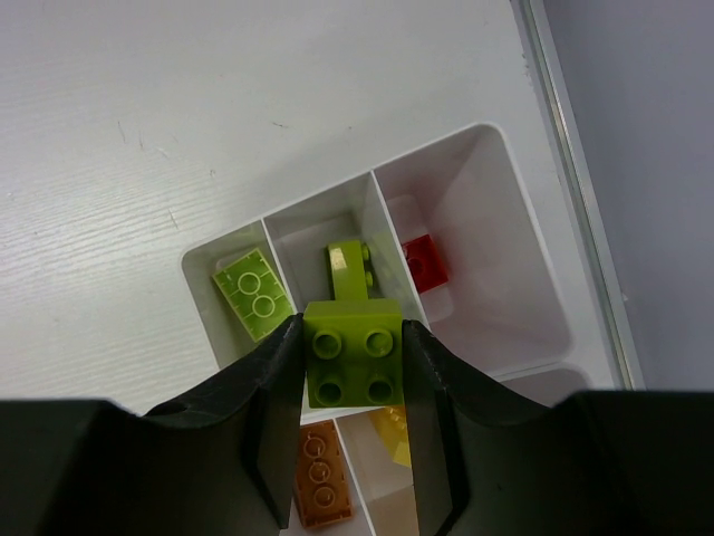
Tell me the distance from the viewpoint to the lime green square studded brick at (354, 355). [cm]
13.7 cm.
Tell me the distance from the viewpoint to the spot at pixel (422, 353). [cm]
10.8 cm.
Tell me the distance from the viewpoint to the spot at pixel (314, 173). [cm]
28.8 cm.
